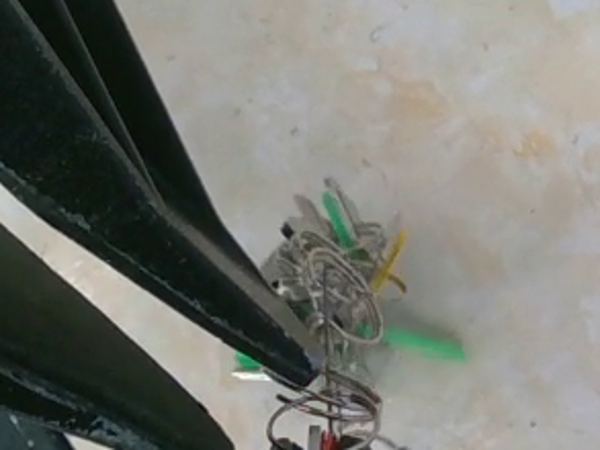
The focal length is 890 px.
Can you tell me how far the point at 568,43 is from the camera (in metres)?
0.333

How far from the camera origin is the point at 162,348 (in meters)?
0.336

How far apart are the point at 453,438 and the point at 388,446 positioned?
0.084ft

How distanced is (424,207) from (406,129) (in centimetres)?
3.0

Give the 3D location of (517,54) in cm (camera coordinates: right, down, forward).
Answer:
(8.1, -6.3, 33.3)

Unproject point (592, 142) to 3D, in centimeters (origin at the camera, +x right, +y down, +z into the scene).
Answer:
(11.0, -3.1, 33.3)

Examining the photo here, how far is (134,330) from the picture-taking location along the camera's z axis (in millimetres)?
337

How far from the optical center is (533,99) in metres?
0.333

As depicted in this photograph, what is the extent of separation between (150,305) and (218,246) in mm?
215

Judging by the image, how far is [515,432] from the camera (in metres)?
0.333

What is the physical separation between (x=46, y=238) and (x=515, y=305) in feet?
0.584

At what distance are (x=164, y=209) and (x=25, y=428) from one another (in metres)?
0.250

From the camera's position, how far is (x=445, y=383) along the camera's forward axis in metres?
0.334

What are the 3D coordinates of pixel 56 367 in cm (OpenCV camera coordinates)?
(-3.4, 2.0, 12.5)

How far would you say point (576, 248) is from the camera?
33.3cm

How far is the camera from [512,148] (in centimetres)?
33.3

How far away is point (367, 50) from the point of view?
1.097 feet
